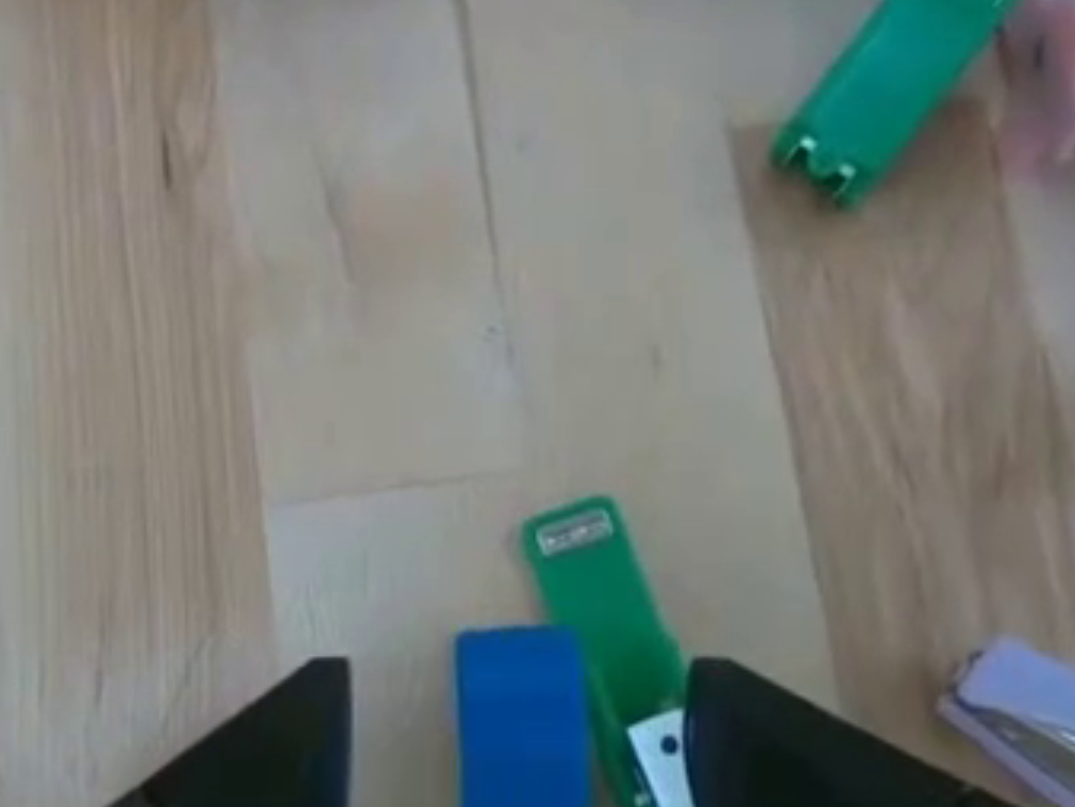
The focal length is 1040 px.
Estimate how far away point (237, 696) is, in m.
0.164
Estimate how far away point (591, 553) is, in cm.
16.5
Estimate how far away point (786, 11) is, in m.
0.184
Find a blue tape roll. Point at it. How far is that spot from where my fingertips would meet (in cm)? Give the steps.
Where the fingertips would meet: at (527, 701), depth: about 11.0 cm
Blue tape roll: at (521, 674), depth: about 14.6 cm
Ahead = object depth - fingertip depth = 14.6 - 11.0 = 3.6 cm
Right of the fingertips: about 0.3 cm
Down from the fingertips: about 0.3 cm
Straight-line distance = sqrt(ahead^2 + right^2 + down^2) = sqrt(3.6^2 + 0.3^2 + 0.3^2) = 3.6 cm
